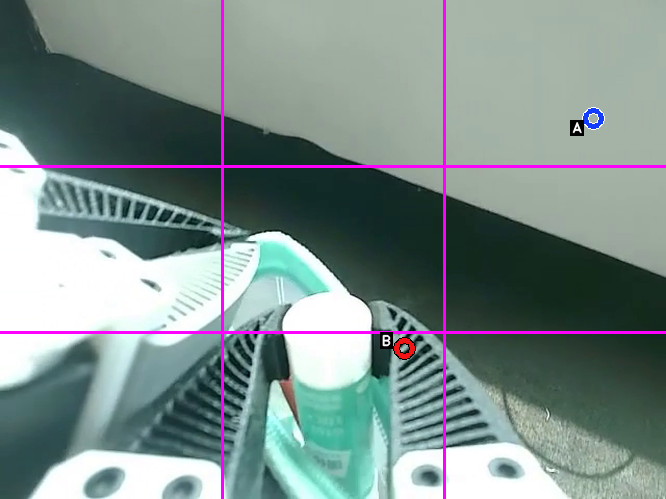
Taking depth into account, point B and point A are 12.3 inches apart.
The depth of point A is 13.6 inches.
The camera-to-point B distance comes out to 4.3 inches.
